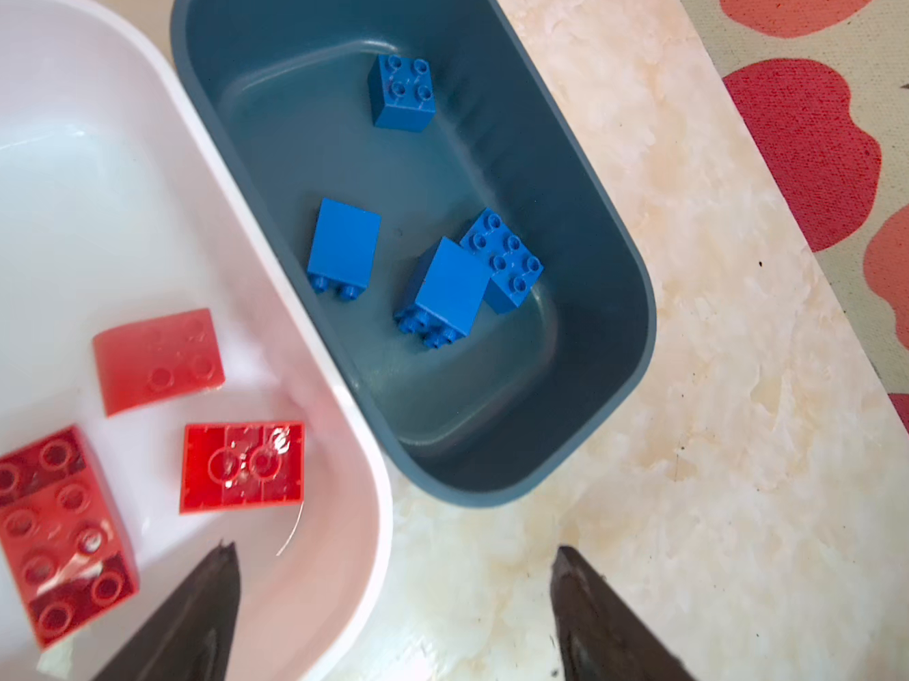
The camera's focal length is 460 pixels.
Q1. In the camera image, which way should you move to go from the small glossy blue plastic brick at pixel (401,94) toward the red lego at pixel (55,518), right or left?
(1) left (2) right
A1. (1) left

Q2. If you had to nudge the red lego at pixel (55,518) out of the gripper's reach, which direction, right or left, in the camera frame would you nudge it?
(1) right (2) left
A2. (2) left

